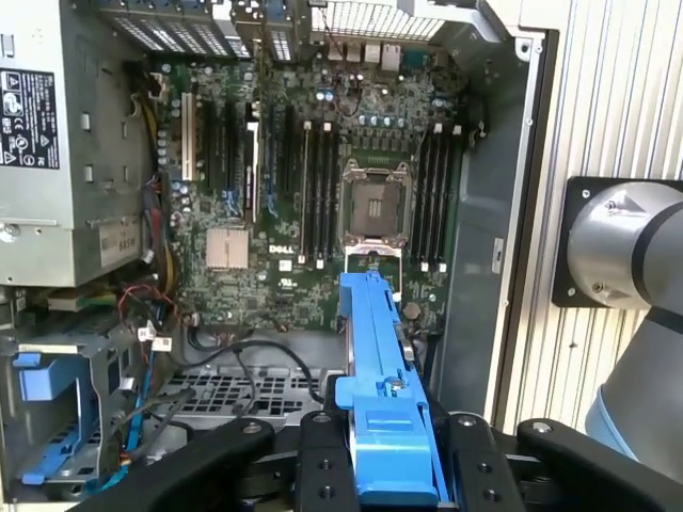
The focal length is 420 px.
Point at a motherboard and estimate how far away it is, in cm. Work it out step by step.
Pixel: (312, 171)
Edges: (168, 191), (456, 191)
Size in pixels = 456 - 168 = 288 px
Actual size ≈ 31.4 cm
Depth = focal length · actual size / size in pixels = 420 · 31.4 / 288 = 45.8 cm
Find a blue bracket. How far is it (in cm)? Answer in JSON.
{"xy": [399, 472], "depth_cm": 9.8}
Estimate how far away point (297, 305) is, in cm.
48.8
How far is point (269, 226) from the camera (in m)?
0.47
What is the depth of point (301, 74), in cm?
43.8
